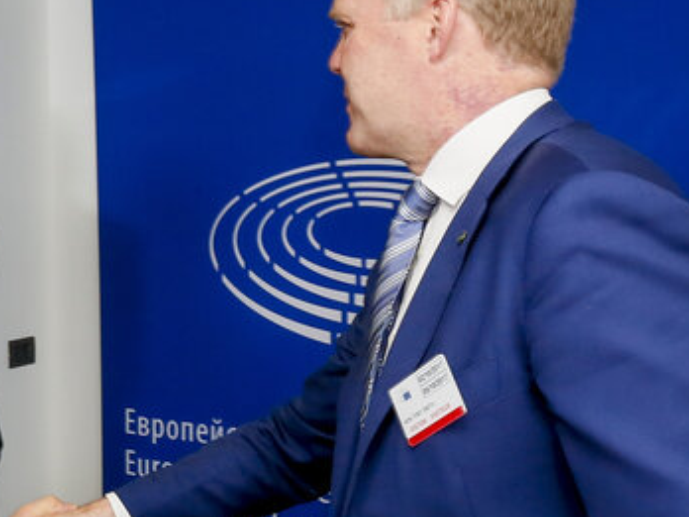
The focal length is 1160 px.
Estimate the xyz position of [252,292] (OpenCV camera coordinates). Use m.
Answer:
(-0.26, 0.10, 3.25)

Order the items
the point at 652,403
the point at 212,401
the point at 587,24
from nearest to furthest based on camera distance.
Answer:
the point at 652,403 → the point at 587,24 → the point at 212,401

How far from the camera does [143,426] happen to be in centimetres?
348

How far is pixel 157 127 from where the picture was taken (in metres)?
3.41

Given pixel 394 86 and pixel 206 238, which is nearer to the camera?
pixel 394 86

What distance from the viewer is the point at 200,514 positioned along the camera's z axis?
1.97 metres

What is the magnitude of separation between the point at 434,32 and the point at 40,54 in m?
2.43

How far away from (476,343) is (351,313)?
1.83 m

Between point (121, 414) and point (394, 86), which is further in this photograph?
point (121, 414)

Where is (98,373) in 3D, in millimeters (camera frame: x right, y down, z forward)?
(-766, 357, 3570)

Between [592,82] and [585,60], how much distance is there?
0.18 feet

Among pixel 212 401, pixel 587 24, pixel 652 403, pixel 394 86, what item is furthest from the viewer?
pixel 212 401

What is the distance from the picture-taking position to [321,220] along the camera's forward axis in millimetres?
3106

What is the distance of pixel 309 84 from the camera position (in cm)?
313

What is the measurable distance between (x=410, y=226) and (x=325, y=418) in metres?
0.53

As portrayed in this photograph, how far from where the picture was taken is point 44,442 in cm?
362

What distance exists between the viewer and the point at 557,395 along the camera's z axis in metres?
1.14

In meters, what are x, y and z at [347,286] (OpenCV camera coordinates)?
(0.01, 0.07, 3.06)

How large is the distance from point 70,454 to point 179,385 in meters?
0.50

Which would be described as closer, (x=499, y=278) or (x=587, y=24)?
(x=499, y=278)

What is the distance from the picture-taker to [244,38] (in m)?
3.23

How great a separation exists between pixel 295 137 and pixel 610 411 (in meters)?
2.14

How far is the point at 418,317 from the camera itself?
4.29 feet
